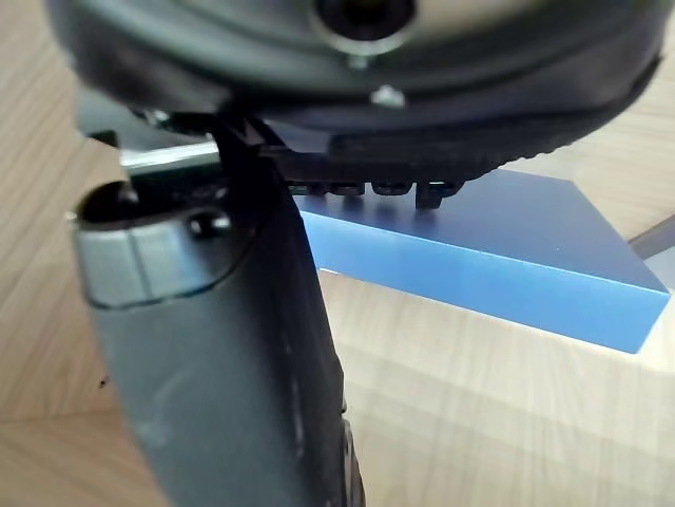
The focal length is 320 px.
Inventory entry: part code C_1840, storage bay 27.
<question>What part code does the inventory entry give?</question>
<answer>C_1840</answer>
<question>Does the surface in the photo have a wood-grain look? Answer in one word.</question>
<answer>Yes</answer>
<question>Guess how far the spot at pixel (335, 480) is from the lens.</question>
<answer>The depth is 0.073 m.</answer>
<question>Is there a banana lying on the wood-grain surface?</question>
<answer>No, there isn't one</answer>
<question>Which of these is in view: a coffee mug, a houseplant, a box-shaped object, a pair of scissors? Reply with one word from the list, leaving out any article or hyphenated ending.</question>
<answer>Box</answer>
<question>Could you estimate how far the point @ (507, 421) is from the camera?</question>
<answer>Around 0.320 m.</answer>
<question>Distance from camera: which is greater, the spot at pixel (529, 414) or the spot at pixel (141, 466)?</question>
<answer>That's the spot at pixel (529, 414).</answer>
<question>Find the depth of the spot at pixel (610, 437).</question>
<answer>Maybe 0.302 m.</answer>
